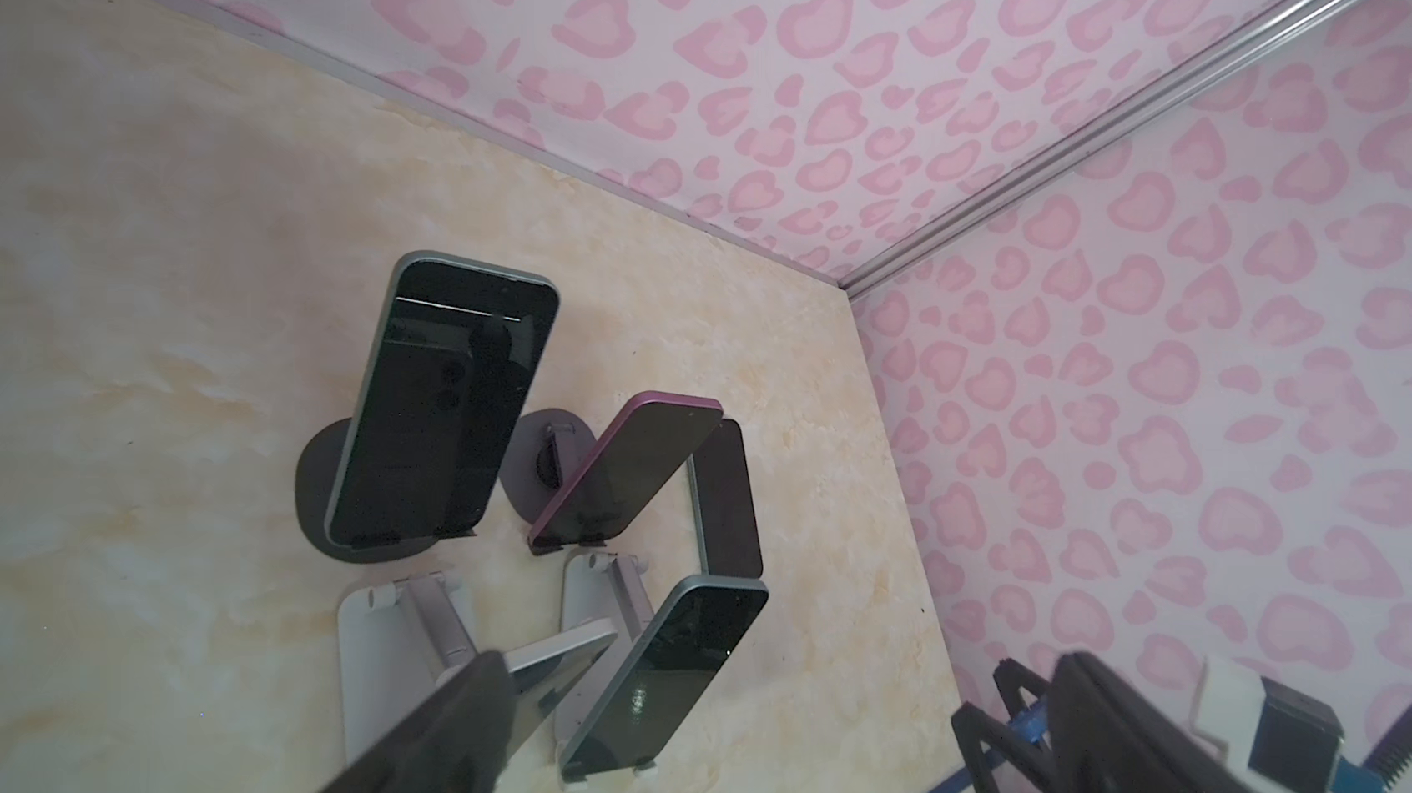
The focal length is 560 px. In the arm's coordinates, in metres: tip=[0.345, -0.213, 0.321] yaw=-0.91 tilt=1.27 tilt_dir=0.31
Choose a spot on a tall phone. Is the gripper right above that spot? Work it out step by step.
Tall phone: at (464, 328)
Where the gripper would land: (277, 774)
Error right in the image: about -0.029 m (measured in the arm's xy plane; from this camera angle, the point appears right of the landing spot)
Error up in the image: about 0.150 m
Image right, in the arm's axes = (cos(yaw), sin(yaw)) = (cos(-0.91), sin(-0.91)) = (0.614, -0.790)
Image up, in the arm's axes = (-sin(yaw), cos(yaw)) = (0.790, 0.614)
Move = error right * image right + error up * image up = -0.029 * (0.614, -0.790) + 0.150 * (0.790, 0.614) = (0.101, 0.115) m
New position = tip + move = (0.345, -0.213) + (0.101, 0.115) = (0.446, -0.098) m
Length of the move = sqrt(0.101^2 + 0.115^2) = 0.153 m
Lined up (within 0.02 m)? 0.153 >= 0.02, so no
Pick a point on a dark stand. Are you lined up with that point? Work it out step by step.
Dark stand: at (320, 456)
Where the gripper would land: (277, 774)
Error right in the image: about -0.041 m (measured in the arm's xy plane; from this camera angle, the point appears right of the landing spot)
Error up in the image: about 0.137 m
Image right, in the arm's axes = (cos(yaw), sin(yaw)) = (cos(-0.91), sin(-0.91)) = (0.614, -0.790)
Image up, in the arm's axes = (-sin(yaw), cos(yaw)) = (0.790, 0.614)
Move = error right * image right + error up * image up = -0.041 * (0.614, -0.790) + 0.137 * (0.790, 0.614) = (0.083, 0.117) m
New position = tip + move = (0.345, -0.213) + (0.083, 0.117) = (0.428, -0.096) m
Length of the move = sqrt(0.083^2 + 0.117^2) = 0.143 m
Lined up (within 0.02 m)? 0.143 >= 0.02, so no
